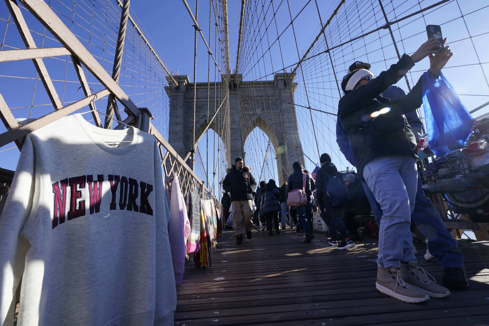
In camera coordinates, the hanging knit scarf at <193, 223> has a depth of 315.3 cm.
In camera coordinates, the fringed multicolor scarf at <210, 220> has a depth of 444.4 cm.
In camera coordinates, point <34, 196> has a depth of 127.9 cm.
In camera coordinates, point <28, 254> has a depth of 121.1 cm.
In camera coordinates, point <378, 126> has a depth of 214.3 cm.
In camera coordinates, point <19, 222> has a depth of 121.1 cm.
